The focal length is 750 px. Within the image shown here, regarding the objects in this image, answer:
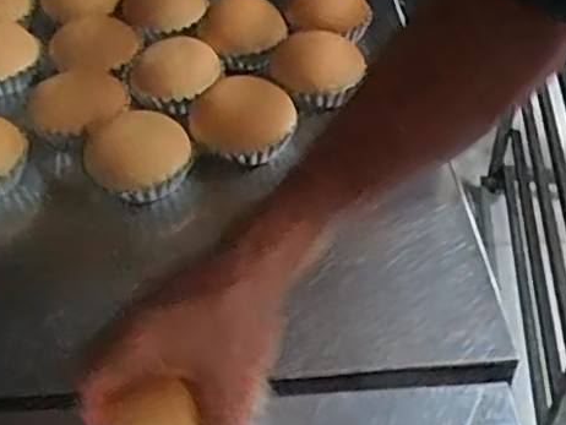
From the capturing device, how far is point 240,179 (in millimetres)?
673

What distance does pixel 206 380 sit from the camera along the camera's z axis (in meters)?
0.409

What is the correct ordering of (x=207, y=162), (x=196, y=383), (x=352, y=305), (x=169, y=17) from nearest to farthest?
(x=196, y=383), (x=352, y=305), (x=207, y=162), (x=169, y=17)

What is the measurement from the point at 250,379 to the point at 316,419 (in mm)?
102

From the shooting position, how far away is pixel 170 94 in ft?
2.314

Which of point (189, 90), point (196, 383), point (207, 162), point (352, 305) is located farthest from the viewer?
point (189, 90)

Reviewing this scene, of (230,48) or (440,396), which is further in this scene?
(230,48)

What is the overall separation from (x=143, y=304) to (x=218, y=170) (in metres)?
0.270

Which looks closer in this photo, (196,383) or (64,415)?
(196,383)

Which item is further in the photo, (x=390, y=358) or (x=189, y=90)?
(x=189, y=90)

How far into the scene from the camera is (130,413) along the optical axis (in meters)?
0.416

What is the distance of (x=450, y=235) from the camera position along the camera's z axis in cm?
61.0

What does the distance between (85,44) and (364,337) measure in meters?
0.447

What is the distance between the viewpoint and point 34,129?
672 millimetres

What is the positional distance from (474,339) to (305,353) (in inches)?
4.87

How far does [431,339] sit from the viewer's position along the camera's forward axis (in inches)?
21.38

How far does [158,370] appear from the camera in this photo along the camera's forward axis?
404mm

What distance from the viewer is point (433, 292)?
575mm

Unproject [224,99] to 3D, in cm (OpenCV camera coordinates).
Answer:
(-5.2, -10.1, 66.5)

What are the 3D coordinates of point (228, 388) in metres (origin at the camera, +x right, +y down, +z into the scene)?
(-0.030, 0.097, 0.414)

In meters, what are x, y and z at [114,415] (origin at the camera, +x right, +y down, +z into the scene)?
(-0.093, 0.112, 0.420)

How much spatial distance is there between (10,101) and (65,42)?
0.270ft
